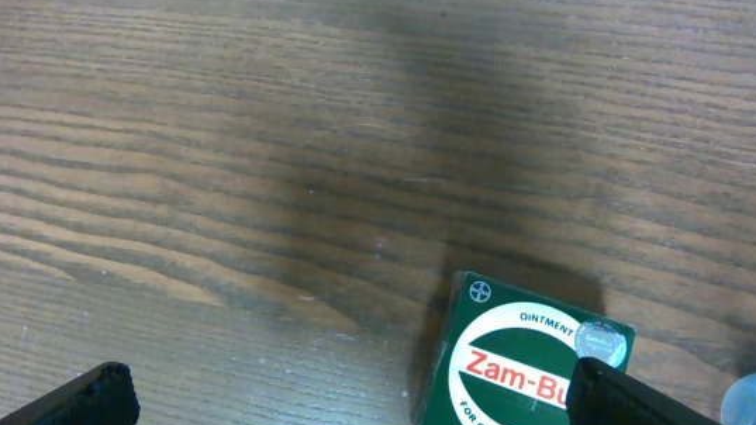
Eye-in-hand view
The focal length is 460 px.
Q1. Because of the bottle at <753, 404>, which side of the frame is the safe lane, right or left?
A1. Left

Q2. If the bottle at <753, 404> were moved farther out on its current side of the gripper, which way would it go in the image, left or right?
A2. Right

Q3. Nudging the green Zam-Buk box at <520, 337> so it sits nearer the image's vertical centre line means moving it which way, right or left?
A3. Left

